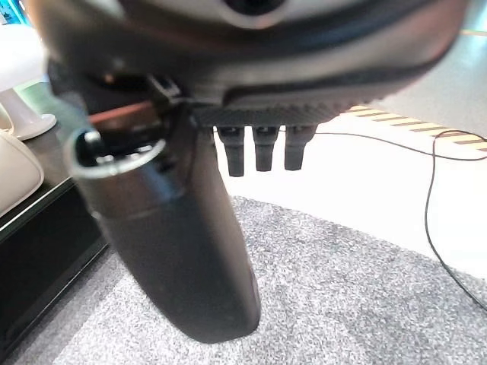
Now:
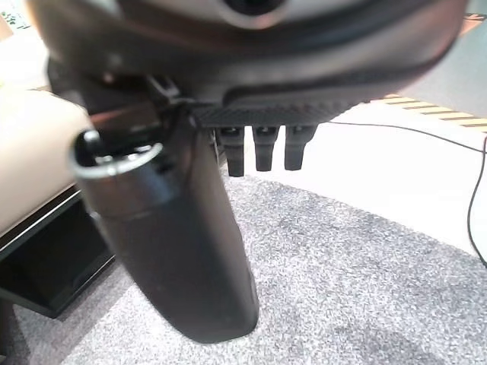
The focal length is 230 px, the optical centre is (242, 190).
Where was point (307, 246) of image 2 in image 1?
[274, 264]
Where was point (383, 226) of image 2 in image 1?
[347, 236]
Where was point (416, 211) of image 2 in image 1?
[377, 217]
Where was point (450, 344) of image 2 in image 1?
[422, 357]
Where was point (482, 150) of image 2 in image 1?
[432, 154]
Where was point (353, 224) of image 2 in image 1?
[318, 236]
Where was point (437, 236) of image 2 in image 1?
[398, 242]
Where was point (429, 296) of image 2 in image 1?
[397, 307]
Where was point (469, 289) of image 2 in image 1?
[434, 295]
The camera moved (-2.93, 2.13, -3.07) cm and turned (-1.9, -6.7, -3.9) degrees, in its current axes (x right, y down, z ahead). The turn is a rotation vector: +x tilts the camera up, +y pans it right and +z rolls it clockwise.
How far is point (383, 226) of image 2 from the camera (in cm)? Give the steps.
Same point in image 1: (347, 236)
Lens distortion: small
With the camera's turn undone = (347, 236) rotated by (1.9, 6.7, 3.9) degrees = (377, 239)
Disparity in y = 239 - 226 = 13 px
Pixels from centre = 239 - 190 = 49 px
Depth = (focal length * move down - pixels from centre * move ahead) / disparity = (230 * 2.13 - 49 * (-3.07)) / 13 = (489.9 - (-150.43)) / 13 = 640.33 / 13 = 49.3 cm
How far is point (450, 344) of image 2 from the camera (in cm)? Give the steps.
Same point in image 1: (422, 357)
Lens distortion: small
With the camera's turn undone = (422, 357) rotated by (1.9, 6.7, 3.9) degrees = (451, 376)
Disparity in y = 376 - 344 = 32 px
Pixels from centre = 376 - 190 = 186 px
Depth = (focal length * move down - pixels from centre * move ahead) / disparity = (230 * 2.13 - 186 * (-3.07)) / 32 = (489.9 - (-571.02)) / 32 = 1060.92 / 32 = 33.2 cm
